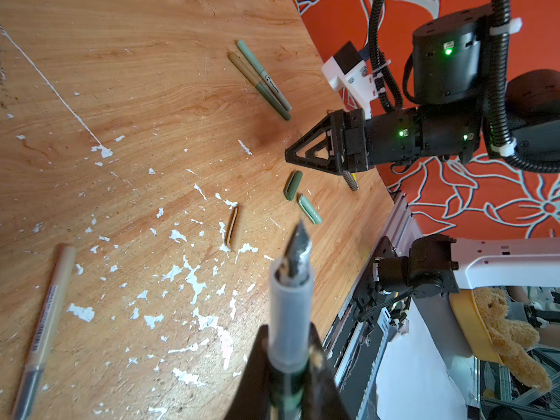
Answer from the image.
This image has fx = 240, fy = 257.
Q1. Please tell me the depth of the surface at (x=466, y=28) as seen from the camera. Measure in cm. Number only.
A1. 18.6

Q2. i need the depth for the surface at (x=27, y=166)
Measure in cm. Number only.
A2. 20.1

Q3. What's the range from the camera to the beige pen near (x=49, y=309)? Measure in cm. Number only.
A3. 18.4

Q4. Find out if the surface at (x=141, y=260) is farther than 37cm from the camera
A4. no

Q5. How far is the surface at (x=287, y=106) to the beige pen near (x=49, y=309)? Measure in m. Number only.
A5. 0.408

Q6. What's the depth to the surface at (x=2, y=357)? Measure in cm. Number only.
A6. 17.2

